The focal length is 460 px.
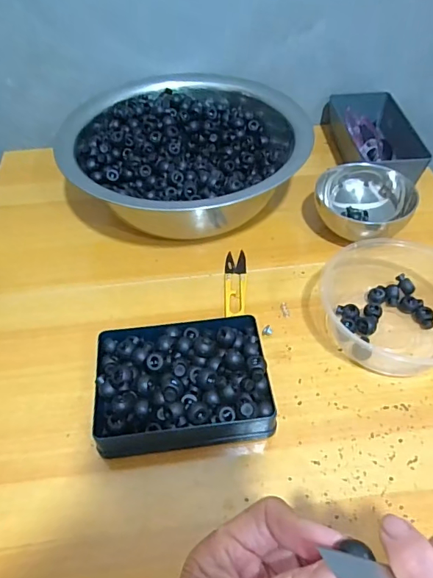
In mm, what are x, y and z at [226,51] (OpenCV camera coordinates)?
(14, -326, 634)

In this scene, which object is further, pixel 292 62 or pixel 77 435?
pixel 292 62

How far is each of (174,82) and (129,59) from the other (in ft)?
0.23

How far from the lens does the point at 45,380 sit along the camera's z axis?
42.4 cm

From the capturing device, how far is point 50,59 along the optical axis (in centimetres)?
59.9

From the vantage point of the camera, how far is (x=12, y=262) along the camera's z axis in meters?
0.54

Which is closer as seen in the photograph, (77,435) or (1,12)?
(77,435)

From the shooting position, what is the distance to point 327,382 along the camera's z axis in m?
0.41

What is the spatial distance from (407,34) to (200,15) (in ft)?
0.94

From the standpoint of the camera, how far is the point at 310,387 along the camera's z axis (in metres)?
0.41

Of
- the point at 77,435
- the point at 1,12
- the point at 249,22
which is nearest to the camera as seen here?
the point at 77,435

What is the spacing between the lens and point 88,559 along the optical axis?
12.73 inches

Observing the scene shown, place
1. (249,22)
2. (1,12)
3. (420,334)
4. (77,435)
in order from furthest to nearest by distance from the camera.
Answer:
(249,22)
(1,12)
(420,334)
(77,435)

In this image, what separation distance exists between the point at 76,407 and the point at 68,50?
1.502 ft

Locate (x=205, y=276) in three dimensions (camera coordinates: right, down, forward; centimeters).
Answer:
(-1.2, -1.3, 50.4)

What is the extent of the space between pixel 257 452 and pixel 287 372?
3.16 inches

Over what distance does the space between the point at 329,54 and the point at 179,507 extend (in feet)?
1.99

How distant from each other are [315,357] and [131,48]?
47.1 centimetres

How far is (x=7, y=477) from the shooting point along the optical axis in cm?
36.7

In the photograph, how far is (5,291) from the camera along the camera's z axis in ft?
1.66

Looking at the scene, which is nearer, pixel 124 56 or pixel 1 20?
pixel 1 20

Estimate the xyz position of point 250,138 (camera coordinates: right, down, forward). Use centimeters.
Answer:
(4.4, -19.4, 59.6)

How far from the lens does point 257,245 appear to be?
0.54 m
